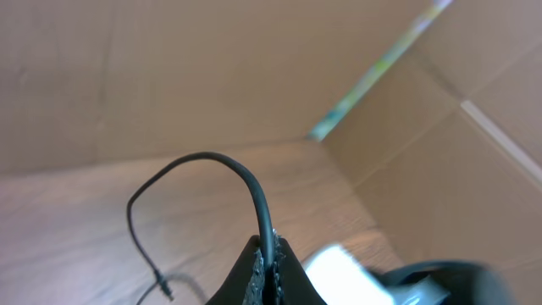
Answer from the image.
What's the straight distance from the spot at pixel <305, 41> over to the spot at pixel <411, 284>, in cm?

52 centimeters

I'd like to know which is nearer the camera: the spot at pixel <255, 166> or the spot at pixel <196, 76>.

the spot at pixel <196, 76>

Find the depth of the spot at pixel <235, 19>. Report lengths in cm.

46 centimeters

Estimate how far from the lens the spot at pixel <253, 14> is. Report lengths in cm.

47 centimeters

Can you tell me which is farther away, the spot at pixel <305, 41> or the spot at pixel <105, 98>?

the spot at pixel <305, 41>

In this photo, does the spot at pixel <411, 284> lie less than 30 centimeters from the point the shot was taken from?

yes

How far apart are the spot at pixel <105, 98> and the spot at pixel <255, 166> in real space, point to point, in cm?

43 centimeters

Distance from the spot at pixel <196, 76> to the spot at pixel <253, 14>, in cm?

16 centimeters

